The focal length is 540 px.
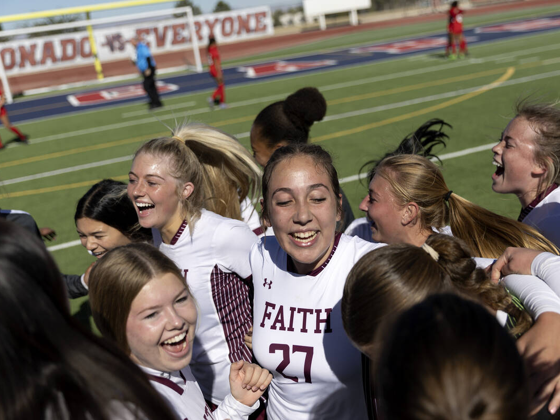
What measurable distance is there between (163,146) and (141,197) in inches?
13.9

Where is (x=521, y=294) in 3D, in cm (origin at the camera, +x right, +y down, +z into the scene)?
(92, 32, 205)

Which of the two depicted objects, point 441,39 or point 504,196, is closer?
point 504,196

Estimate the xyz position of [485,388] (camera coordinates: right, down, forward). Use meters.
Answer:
(0.45, 0.39, 1.18)

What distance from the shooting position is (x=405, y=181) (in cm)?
319

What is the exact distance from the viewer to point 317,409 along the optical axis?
8.02 feet

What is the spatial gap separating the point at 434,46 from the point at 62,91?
16508mm

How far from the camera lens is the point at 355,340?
2.00 metres

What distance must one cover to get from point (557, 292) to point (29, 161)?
1231cm

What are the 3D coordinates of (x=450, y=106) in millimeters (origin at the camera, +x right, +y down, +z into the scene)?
(3900, -2358, 12271)

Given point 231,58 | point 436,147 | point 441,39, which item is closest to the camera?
point 436,147

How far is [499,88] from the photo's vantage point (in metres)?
13.5

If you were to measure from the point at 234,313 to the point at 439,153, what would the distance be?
6.68 metres

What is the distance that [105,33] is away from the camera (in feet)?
103

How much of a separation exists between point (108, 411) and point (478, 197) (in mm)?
6281

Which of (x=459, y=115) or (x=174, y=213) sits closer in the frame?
(x=174, y=213)

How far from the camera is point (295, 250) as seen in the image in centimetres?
252

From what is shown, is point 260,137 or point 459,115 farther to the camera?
point 459,115

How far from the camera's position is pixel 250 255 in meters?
2.96

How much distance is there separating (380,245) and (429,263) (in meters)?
0.51

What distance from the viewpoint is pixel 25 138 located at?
14.2 m

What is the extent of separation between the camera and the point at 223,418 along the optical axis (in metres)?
2.40

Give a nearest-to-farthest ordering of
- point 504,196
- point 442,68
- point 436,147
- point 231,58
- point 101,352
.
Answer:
point 101,352 → point 504,196 → point 436,147 → point 442,68 → point 231,58
